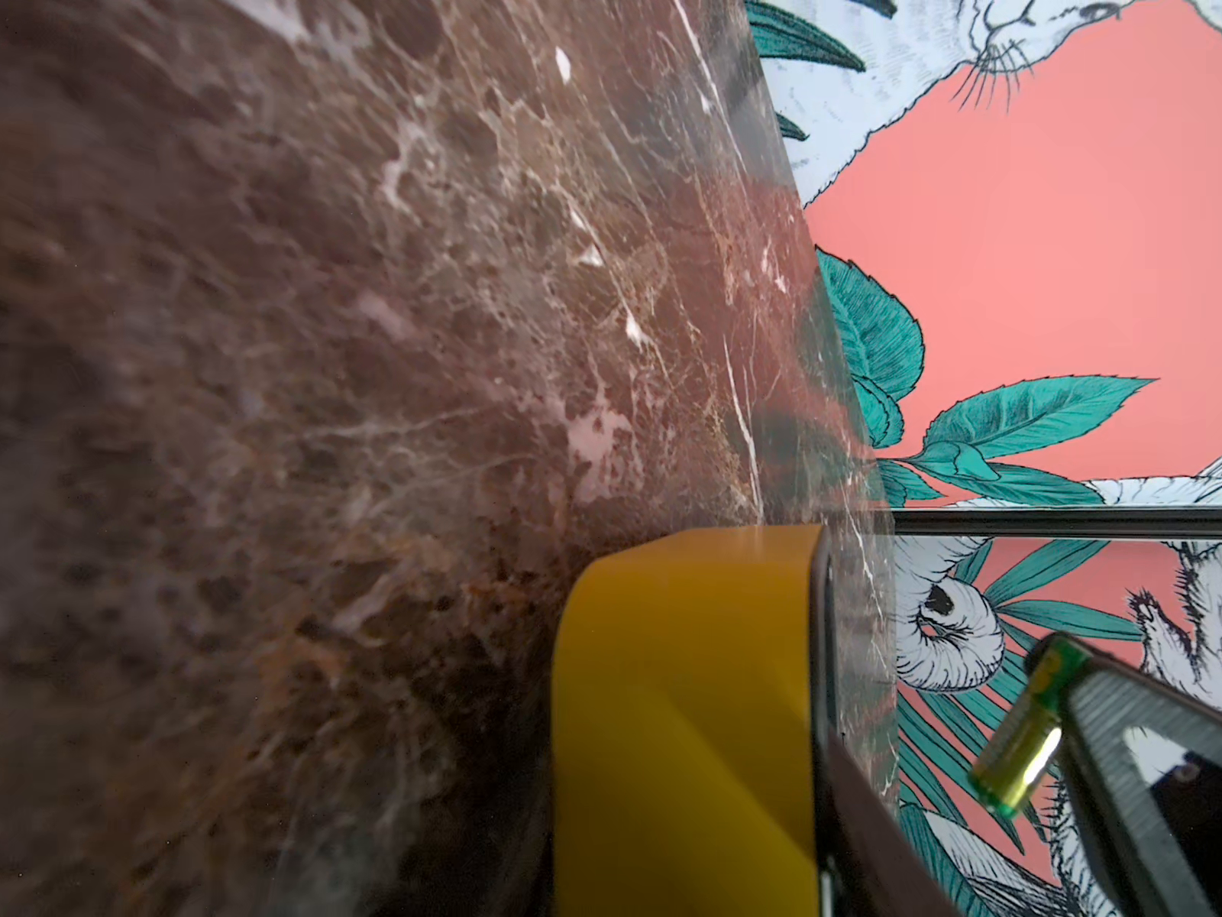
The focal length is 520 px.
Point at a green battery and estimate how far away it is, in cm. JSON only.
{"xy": [1006, 775], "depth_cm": 14.0}
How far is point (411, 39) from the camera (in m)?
0.087
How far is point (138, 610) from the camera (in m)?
0.054
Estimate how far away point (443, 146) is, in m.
0.092
